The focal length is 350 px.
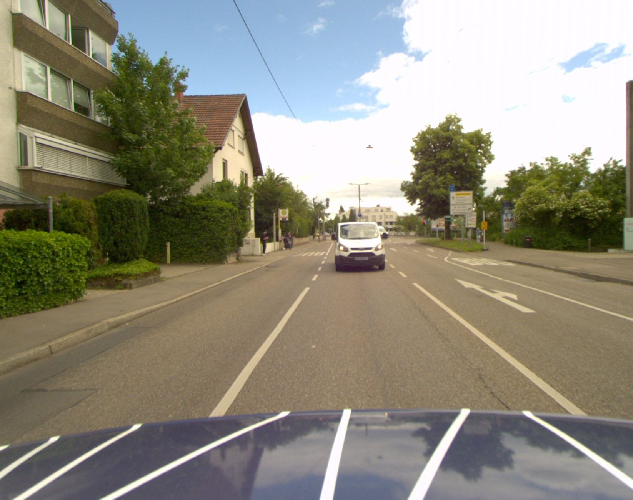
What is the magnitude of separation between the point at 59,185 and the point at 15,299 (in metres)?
9.01

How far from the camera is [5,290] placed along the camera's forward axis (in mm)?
6961

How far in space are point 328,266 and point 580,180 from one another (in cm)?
2424

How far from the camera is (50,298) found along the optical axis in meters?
7.90

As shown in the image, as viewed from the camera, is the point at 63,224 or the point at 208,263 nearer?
the point at 63,224

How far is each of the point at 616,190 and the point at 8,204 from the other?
3478cm

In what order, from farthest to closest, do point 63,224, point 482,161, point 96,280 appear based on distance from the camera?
point 482,161 > point 63,224 > point 96,280

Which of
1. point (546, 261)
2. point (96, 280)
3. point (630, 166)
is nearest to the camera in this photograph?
point (96, 280)

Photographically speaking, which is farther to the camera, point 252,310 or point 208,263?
point 208,263

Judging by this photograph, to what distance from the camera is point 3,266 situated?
6.83m

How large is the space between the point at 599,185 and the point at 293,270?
26.7 meters

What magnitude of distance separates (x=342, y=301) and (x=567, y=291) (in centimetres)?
702

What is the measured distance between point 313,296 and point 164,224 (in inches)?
458

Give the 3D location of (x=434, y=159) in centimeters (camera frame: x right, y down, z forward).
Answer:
(1376, -1050, 3878)

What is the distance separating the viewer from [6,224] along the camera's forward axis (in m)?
11.4

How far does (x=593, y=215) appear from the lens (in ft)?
76.0

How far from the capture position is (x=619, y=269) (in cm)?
1291

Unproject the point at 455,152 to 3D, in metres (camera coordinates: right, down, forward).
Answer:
(15.45, -10.70, 36.81)

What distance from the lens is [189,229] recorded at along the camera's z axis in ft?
59.2

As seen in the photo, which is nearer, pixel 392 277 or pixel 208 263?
pixel 392 277

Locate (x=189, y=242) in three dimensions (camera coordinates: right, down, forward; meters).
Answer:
(-6.14, -0.41, 17.94)

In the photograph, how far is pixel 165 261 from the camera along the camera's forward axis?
18.1 m

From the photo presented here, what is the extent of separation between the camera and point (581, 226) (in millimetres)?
24206
